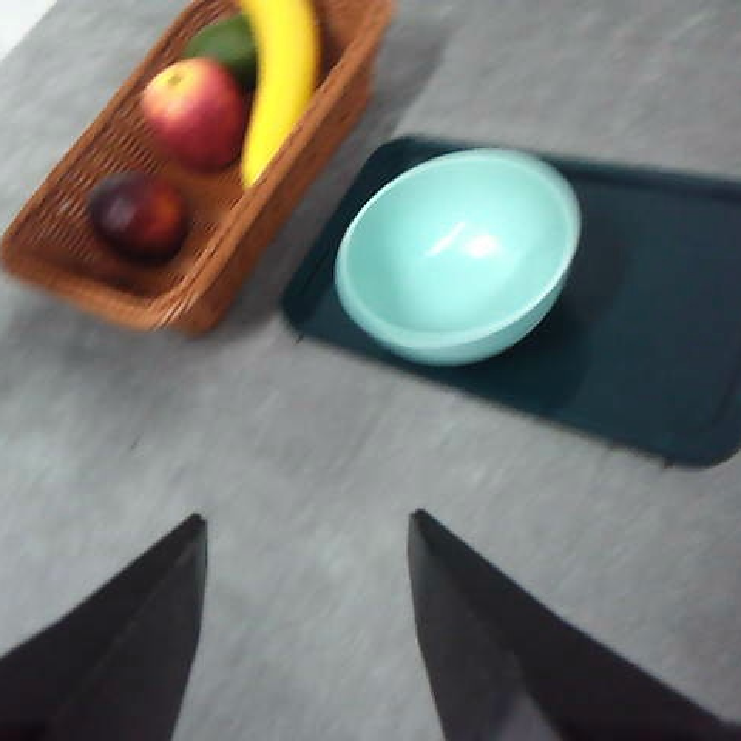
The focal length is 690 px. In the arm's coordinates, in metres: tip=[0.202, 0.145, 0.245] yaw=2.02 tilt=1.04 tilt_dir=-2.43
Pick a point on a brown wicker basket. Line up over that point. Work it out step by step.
Brown wicker basket: at (186, 295)
Going straight down, the gripper lands at: (520, 727)
Offset right in the image ≈ -0.141 m
Offset up in the image ≈ 0.223 m
Image right, in the arm's axes = (cos(yaw), sin(yaw)) = (cos(2.02), sin(2.02)) = (-0.434, 0.901)
Image up, in the arm's axes = (-sin(yaw), cos(yaw)) = (-0.901, -0.434)
Move = offset right · image right + offset up · image up = -0.141 · (-0.434, 0.901) + 0.223 · (-0.901, -0.434) = (-0.140, -0.224) m
New position = tip + move = (0.202, 0.145) + (-0.140, -0.224) = (0.062, -0.079) m
Length of the move = √((-0.140)² + (-0.224)²) = 0.264 m
Lined up before moving (within 0.02 m)? 0.264 ≥ 0.02, so no
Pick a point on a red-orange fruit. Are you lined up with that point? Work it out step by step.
Red-orange fruit: at (195, 108)
Going straight down, the gripper lands at: (520, 727)
Offset right in the image ≈ -0.141 m
Offset up in the image ≈ 0.381 m
Image right, in the arm's axes = (cos(yaw), sin(yaw)) = (cos(2.02), sin(2.02)) = (-0.434, 0.901)
Image up, in the arm's axes = (-sin(yaw), cos(yaw)) = (-0.901, -0.434)
Move = offset right · image right + offset up · image up = -0.141 · (-0.434, 0.901) + 0.381 · (-0.901, -0.434) = (-0.282, -0.292) m
New position = tip + move = (0.202, 0.145) + (-0.282, -0.292) = (-0.080, -0.147) m
Length of the move = √((-0.282)² + (-0.292)²) = 0.406 m
Lined up (within 0.02 m)? 0.406 ≥ 0.02, so no
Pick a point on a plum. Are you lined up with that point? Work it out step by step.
Plum: at (139, 213)
Going straight down, the gripper lands at: (520, 727)
Offset right in the image ≈ -0.185 m
Offset up in the image ≈ 0.309 m
Image right, in the arm's axes = (cos(yaw), sin(yaw)) = (cos(2.02), sin(2.02)) = (-0.434, 0.901)
Image up, in the arm's axes = (-sin(yaw), cos(yaw)) = (-0.901, -0.434)
Move = offset right · image right + offset up · image up = -0.185 · (-0.434, 0.901) + 0.309 · (-0.901, -0.434) = (-0.198, -0.301) m
New position = tip + move = (0.202, 0.145) + (-0.198, -0.301) = (0.004, -0.156) m
Length of the move = √((-0.198)² + (-0.301)²) = 0.360 m
Lined up (within 0.02 m)? 0.360 ≥ 0.02, so no
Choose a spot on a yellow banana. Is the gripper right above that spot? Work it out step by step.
Yellow banana: at (280, 70)
Going straight down, the gripper lands at: (520, 727)
Offset right in the image ≈ -0.078 m
Offset up in the image ≈ 0.395 m
Image right, in the arm's axes = (cos(yaw), sin(yaw)) = (cos(2.02), sin(2.02)) = (-0.434, 0.901)
Image up, in the arm's axes = (-sin(yaw), cos(yaw)) = (-0.901, -0.434)
Move = offset right · image right + offset up · image up = -0.078 · (-0.434, 0.901) + 0.395 · (-0.901, -0.434) = (-0.322, -0.242) m
New position = tip + move = (0.202, 0.145) + (-0.322, -0.242) = (-0.120, -0.097) m
Length of the move = √((-0.322)² + (-0.242)²) = 0.403 m
Lined up (within 0.02 m)? 0.403 ≥ 0.02, so no
